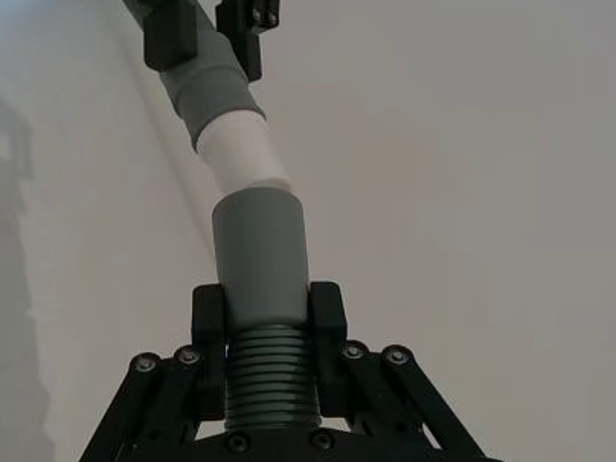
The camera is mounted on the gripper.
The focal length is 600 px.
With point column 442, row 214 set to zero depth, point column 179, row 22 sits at -0.435 metres.
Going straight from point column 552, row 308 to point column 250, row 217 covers 0.470 metres.
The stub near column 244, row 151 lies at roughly 0.189 metres from the camera.
